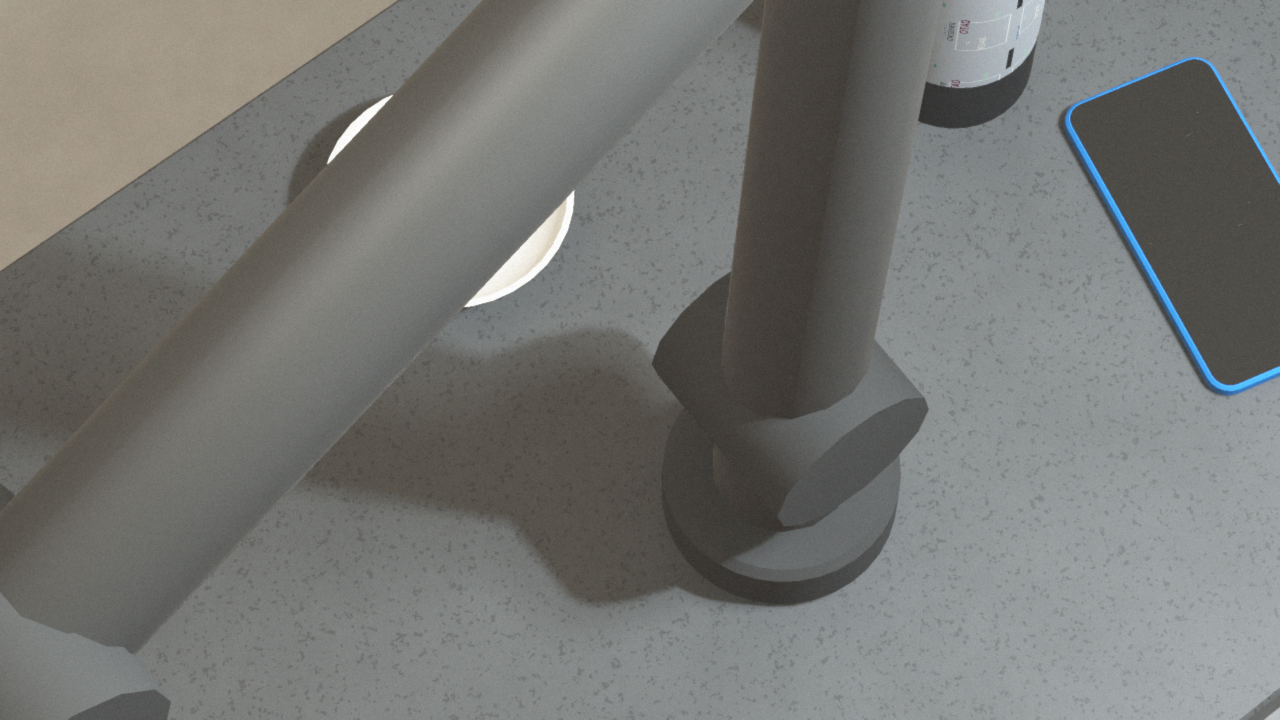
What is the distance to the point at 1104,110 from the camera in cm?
190.5

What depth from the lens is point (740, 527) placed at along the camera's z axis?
5.868ft

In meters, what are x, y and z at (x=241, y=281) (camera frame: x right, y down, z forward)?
(-0.123, -0.024, 1.261)

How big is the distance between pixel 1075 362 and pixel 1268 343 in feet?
0.287

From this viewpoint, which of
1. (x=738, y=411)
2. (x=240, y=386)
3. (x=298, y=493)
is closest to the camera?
(x=240, y=386)

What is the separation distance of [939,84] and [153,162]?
1.141m

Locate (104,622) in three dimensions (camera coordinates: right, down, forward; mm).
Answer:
(-164, 81, 1258)

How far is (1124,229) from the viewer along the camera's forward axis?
1.881 m

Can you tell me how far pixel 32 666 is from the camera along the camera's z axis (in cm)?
124.3

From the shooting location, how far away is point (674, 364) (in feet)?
5.609

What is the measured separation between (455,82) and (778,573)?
1.866 feet

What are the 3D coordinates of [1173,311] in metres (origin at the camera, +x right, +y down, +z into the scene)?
(0.243, -0.022, 1.863)

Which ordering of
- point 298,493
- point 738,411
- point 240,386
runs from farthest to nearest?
point 298,493
point 738,411
point 240,386

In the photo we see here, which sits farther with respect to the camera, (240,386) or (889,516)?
(889,516)

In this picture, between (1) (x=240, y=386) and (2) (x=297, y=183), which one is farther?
(2) (x=297, y=183)

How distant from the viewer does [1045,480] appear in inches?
72.31

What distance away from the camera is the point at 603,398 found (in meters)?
1.852

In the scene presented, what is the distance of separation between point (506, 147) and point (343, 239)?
0.057 metres

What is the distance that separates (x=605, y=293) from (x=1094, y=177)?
9.17 inches

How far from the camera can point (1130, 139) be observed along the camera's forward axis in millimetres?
1899

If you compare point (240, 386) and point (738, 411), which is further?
point (738, 411)

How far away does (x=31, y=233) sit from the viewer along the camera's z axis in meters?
2.883

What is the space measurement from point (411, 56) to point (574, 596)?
28.2 centimetres
